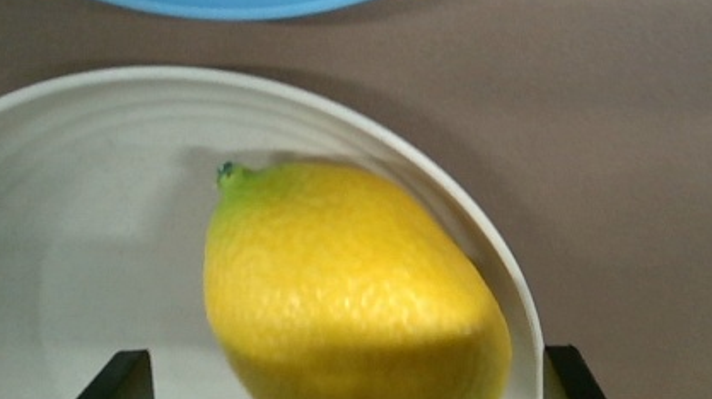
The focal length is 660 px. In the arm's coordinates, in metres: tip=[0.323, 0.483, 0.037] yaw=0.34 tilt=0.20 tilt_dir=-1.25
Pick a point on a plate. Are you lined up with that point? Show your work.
Plate: pixel (31, 249)
Where the gripper would land: (350, 357)
Gap right in the picture ≈ -0.095 m
Gap up in the picture ≈ 0.012 m
Picture right, in the arm's axes = (cos(yaw), sin(yaw)) = (cos(0.34), sin(0.34)) = (0.943, 0.333)
Picture up, in the arm's axes = (-sin(yaw), cos(yaw)) = (-0.333, 0.943)
Move = gap right · picture right + gap up · picture up = -0.095 · (0.943, 0.333) + 0.012 · (-0.333, 0.943) = (-0.094, -0.020) m
New position = tip + move = (0.323, 0.483) + (-0.094, -0.020) = (0.229, 0.463) m
Length of the move = √((-0.094)² + (-0.020)²) = 0.096 m
Lined up (within 0.02 m)? 0.096 ≥ 0.02, so no
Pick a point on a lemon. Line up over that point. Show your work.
Lemon: pixel (357, 323)
Where the gripper would land: (350, 357)
Gap right in the picture ≈ 0.003 m
Gap up in the picture ≈ 0.020 m
Picture right, in the arm's axes = (cos(yaw), sin(yaw)) = (cos(0.34), sin(0.34)) = (0.943, 0.333)
Picture up, in the arm's axes = (-sin(yaw), cos(yaw)) = (-0.333, 0.943)
Move = gap right · picture right + gap up · picture up = 0.003 · (0.943, 0.333) + 0.020 · (-0.333, 0.943) = (-0.004, 0.020) m
New position = tip + move = (0.323, 0.483) + (-0.004, 0.020) = (0.319, 0.503) m
Length of the move = √((-0.004)² + 0.020²) = 0.02040 m
Lined up before the move (within 0.02 m)? 0.02040 ≥ 0.02, so no
